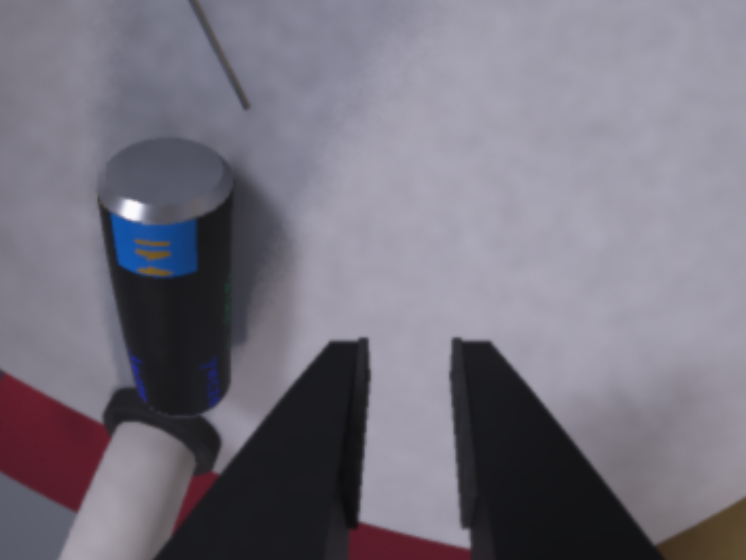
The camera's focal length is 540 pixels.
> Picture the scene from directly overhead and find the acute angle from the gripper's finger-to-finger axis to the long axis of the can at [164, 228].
76°
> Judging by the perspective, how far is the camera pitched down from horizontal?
47°
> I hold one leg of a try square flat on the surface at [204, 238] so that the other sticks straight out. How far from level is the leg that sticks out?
31°
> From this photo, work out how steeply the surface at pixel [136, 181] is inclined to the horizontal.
90°
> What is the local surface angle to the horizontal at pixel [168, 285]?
25°
